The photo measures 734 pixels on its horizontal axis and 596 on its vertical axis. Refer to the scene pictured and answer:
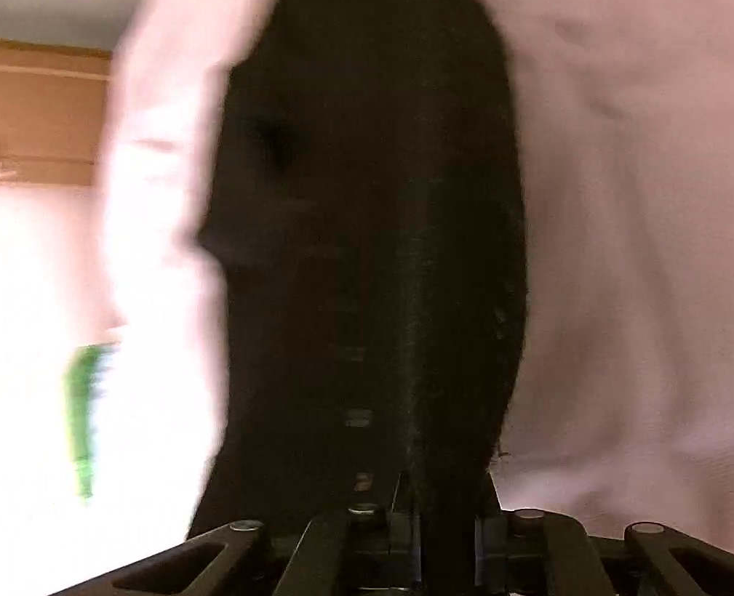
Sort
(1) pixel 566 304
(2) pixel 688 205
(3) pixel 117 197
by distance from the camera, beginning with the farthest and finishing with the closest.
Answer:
(3) pixel 117 197 → (1) pixel 566 304 → (2) pixel 688 205

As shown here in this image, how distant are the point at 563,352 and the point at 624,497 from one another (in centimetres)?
6.3

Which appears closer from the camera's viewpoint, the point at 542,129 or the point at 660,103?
the point at 660,103

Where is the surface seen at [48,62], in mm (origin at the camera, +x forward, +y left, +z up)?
(2458, 1847, 1379)

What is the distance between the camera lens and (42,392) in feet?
6.22

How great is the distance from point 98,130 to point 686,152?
2968 mm

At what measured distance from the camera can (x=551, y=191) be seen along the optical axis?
0.22m

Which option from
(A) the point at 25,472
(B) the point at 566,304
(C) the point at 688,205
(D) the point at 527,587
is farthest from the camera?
(A) the point at 25,472

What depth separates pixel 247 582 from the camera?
7.5cm

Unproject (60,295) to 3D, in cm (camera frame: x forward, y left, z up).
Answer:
(207.3, 134.2, 5.3)

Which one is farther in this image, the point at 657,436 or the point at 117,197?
the point at 117,197

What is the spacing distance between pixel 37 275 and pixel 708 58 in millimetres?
2476

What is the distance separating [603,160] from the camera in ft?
0.65

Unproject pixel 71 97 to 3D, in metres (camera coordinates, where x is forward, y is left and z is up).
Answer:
(2.485, 1.643, 1.136)

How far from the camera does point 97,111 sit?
2.55m

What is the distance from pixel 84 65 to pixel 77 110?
32.4cm

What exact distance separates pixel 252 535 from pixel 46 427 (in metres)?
2.23

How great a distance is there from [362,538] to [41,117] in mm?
3067

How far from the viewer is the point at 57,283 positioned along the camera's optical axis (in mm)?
2084

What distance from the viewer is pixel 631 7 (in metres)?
0.19

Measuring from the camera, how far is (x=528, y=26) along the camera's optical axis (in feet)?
0.78

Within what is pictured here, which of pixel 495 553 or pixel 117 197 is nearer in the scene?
pixel 495 553

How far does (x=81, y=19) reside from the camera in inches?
93.50
